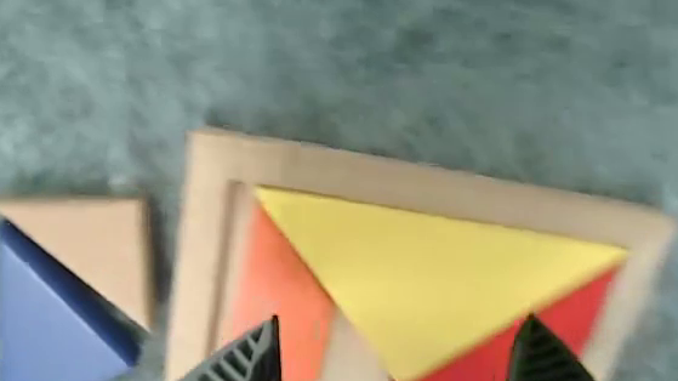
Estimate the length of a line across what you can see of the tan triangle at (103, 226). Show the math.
Physical span ≈ 2.3 cm
Edges: (69, 268), (128, 196)
Apparent span = √((128 - 69)² + (268 - 196)²) = 93 px
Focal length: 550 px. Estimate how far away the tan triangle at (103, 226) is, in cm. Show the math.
Distance from the camera = focal length · physical span / apparent span = 550 · 2.3 / 93 = 13.6 cm
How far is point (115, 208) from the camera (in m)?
0.126
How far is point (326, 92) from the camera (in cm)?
12.3
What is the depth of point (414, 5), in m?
0.116
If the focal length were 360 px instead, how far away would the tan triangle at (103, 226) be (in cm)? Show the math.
Distance from the camera = focal length · physical span / apparent span = 360 · 2.3 / 93 = 8.9 cm
